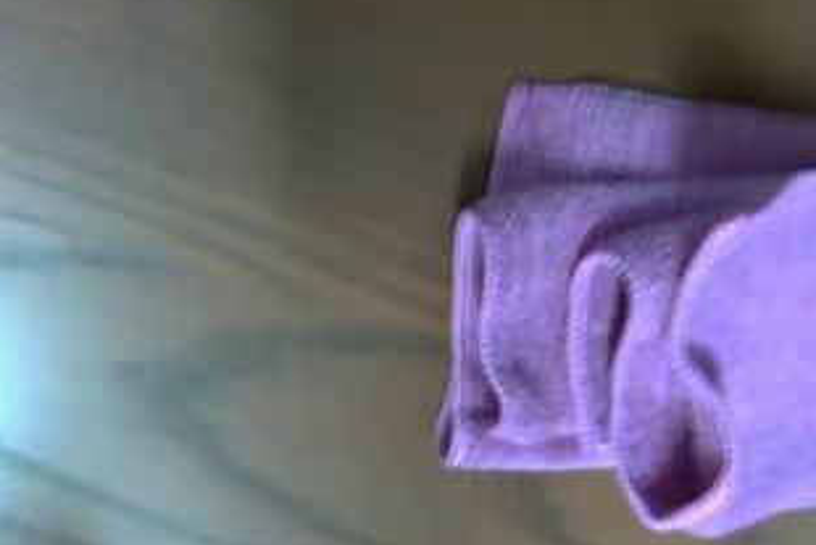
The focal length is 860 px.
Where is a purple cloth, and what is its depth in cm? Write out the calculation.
Position in the image: (714, 251)
Edge pixels: (677, 530), (739, 108)
Size in the image = √((739 − 677)² + (530 − 108)²) = 427 px
Physical size ≈ 13.1 cm
Distance = focal length × physical size / size in the image = 860 × 13.1 / 427 = 26.4 cm
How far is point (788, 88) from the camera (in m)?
0.271
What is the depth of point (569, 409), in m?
0.268
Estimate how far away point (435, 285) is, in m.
0.250
